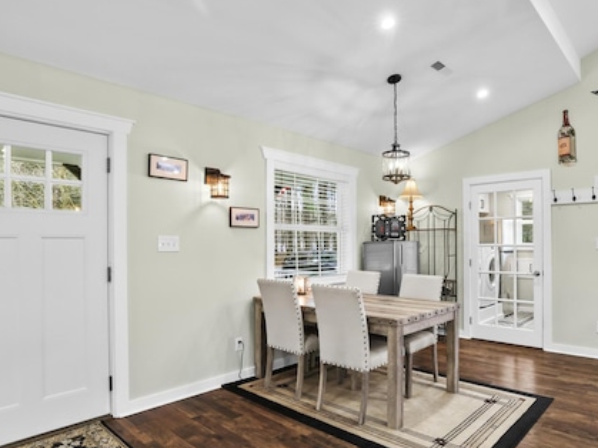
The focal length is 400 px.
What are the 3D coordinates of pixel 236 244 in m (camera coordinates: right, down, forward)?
(-0.55, 0.20, 3.76)

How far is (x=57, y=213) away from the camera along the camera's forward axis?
2.93 m

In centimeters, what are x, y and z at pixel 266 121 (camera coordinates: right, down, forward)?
(-29, -97, 403)

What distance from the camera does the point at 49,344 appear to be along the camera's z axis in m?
2.84

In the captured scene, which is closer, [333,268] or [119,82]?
[119,82]

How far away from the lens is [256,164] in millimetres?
3954

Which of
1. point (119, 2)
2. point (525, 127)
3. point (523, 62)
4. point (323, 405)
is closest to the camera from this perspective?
point (119, 2)

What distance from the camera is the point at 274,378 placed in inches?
146

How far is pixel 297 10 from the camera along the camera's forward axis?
275 centimetres

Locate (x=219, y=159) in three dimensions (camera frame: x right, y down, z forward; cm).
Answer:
(-67, -56, 369)

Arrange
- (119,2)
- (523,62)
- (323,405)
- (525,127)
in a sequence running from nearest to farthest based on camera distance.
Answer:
(119,2) → (323,405) → (523,62) → (525,127)

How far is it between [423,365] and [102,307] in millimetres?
2905

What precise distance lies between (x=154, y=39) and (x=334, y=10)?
120 cm

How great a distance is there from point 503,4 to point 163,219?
9.96 feet

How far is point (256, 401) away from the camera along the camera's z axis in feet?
10.4

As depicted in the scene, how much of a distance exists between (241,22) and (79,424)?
9.68 feet

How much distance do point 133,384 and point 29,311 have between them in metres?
0.86

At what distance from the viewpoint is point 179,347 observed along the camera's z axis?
11.0 feet

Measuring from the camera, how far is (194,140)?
11.6 ft

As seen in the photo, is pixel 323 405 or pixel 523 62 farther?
pixel 523 62

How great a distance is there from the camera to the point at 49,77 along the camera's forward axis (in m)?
2.90

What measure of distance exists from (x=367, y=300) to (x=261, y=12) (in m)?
2.34

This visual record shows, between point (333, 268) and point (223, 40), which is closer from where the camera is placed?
point (223, 40)
